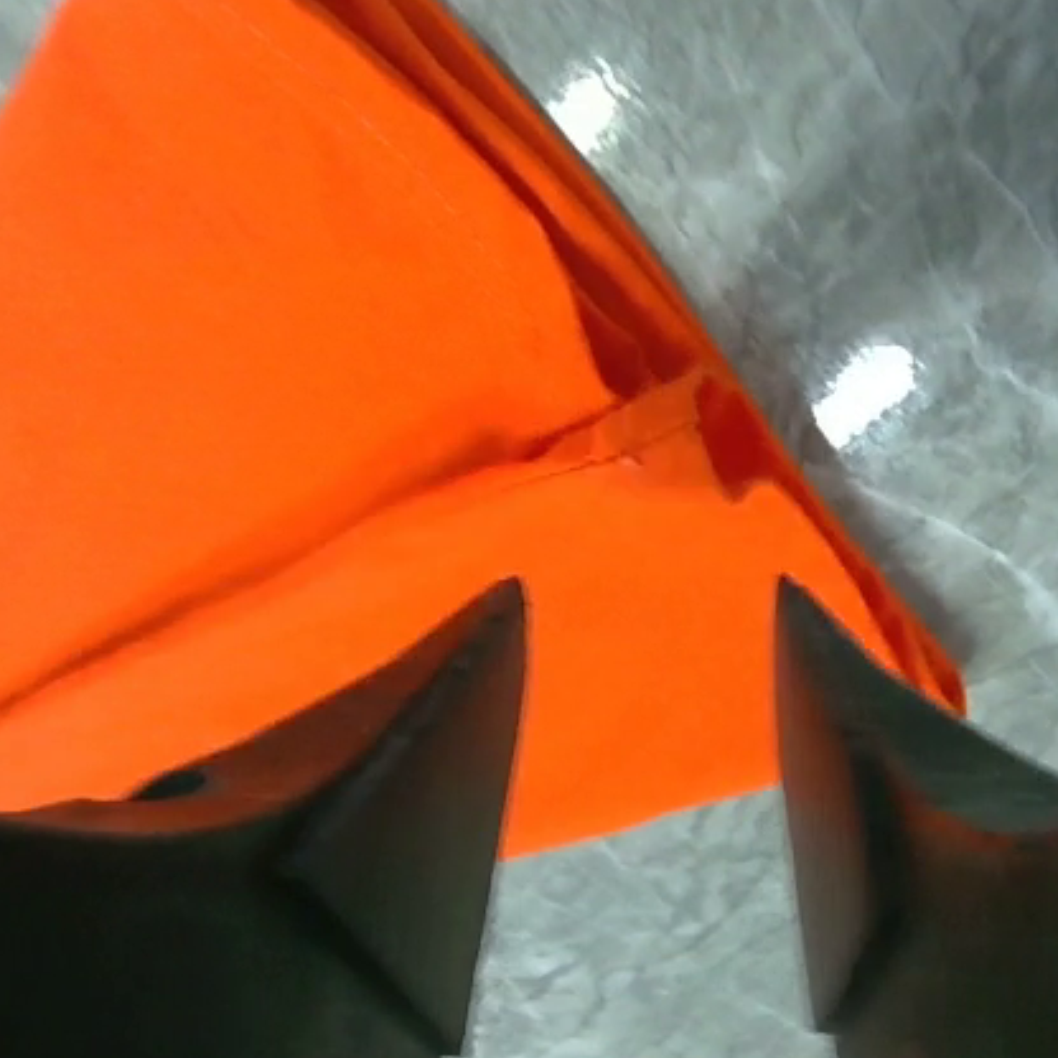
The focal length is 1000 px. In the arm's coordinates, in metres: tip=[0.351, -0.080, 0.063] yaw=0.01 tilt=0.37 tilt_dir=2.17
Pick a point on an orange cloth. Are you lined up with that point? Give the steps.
Orange cloth: at (268, 347)
Spot straight below the gripper: (707, 451)
Error right in the image ≈ -0.088 m
Error up in the image ≈ 0.014 m
Image right, in the arm's axes = (cos(yaw), sin(yaw)) = (cos(0.01), sin(0.01)) = (1.000, 0.010)
Image up, in the arm's axes = (-sin(yaw), cos(yaw)) = (-0.010, 1.000)
Move = error right * image right + error up * image up = -0.088 * (1.000, 0.010) + 0.014 * (-0.010, 1.000) = (-0.088, 0.013) m
Goal = tip + move = (0.351, -0.080) + (-0.088, 0.013) = (0.263, -0.067) m
Length of the move = sqrt((-0.088)^2 + 0.013^2) = 0.089 m
Lined up (within 0.02 m)? 0.089 >= 0.02, so no
